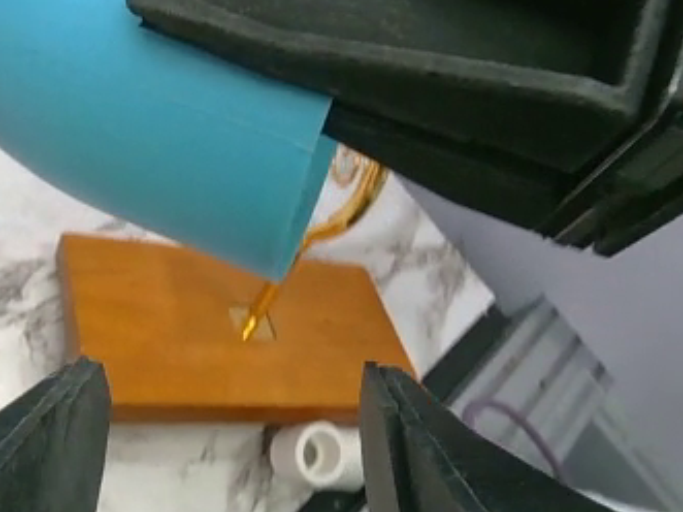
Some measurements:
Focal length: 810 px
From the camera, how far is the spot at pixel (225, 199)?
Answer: Approx. 14.6 centimeters.
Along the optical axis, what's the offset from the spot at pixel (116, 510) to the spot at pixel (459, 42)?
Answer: Approx. -28.4 centimeters.
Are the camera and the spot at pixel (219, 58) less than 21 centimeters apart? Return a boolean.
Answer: True
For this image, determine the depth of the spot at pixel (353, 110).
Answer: Approx. 14.1 centimeters.
